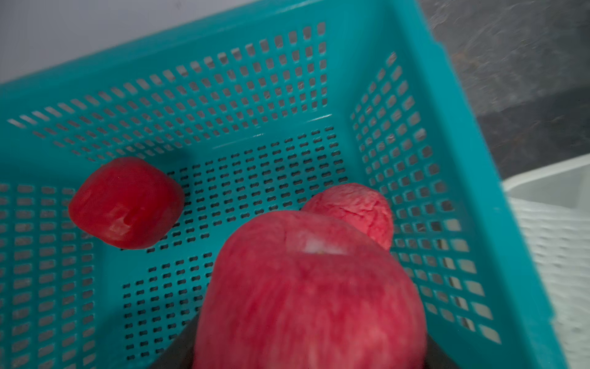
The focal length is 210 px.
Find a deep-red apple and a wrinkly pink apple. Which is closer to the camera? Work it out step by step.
Deep-red apple: pixel (126, 202), depth ≈ 16.2 cm
Wrinkly pink apple: pixel (354, 211), depth ≈ 13.6 cm
Depths: 13.6 < 16.2
Closer: wrinkly pink apple
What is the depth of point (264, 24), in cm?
13.7
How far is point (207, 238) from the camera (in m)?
0.215
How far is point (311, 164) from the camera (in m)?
0.217
